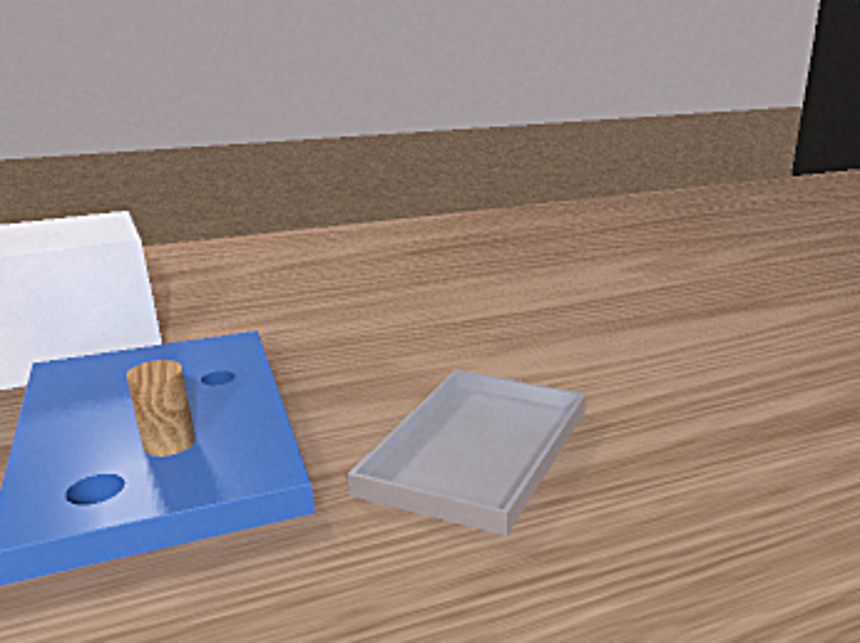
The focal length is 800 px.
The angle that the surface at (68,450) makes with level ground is 0°.
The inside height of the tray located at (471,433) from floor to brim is 0.8 centimetres.
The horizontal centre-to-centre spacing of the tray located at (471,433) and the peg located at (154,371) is 12.3 centimetres.
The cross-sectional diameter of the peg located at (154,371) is 2.0 centimetres.
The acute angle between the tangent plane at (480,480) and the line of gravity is 90°.
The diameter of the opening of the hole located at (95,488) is 2.0 centimetres.
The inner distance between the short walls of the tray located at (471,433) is 9.3 centimetres.
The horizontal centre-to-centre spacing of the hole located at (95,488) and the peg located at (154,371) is 3.5 centimetres.
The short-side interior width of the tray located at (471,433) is 6.2 centimetres.
